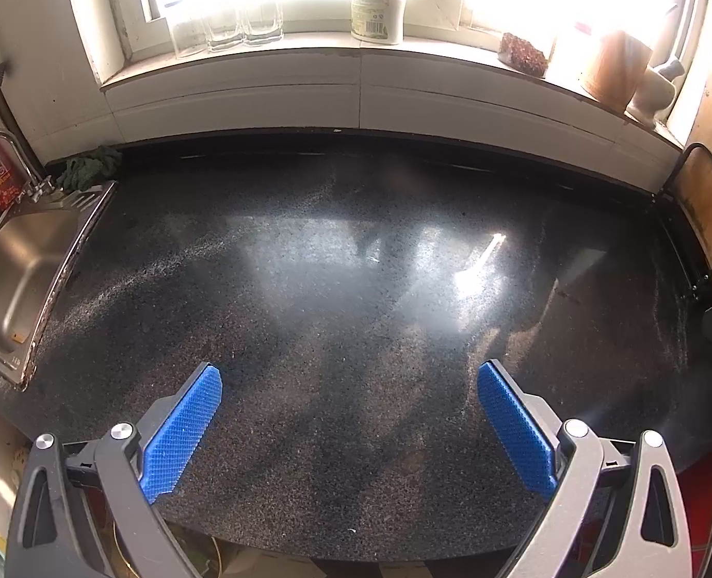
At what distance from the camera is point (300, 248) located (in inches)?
14.30

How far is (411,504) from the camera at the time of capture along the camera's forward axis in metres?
0.230

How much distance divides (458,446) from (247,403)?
0.201 m

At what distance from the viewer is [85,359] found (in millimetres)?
273

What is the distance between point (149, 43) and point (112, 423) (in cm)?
59.0

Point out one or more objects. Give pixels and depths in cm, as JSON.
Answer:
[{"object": "bench", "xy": [344, 301], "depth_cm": 33.1}]

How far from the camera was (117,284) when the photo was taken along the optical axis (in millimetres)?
328

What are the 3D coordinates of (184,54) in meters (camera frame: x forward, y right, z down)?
(0.331, -0.259, -0.355)

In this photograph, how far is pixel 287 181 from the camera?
1.385ft

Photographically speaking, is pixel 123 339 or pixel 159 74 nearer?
pixel 123 339

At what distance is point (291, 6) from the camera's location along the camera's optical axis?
31.9 centimetres

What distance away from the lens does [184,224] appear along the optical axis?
1.247ft

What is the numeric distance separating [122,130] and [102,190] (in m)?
0.116

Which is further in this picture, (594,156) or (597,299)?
(594,156)

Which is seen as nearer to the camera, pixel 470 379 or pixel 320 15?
pixel 470 379

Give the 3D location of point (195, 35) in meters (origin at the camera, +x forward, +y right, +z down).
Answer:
(0.313, -0.237, -0.377)

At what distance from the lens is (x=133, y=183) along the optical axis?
430 mm

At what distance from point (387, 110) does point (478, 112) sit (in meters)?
0.135
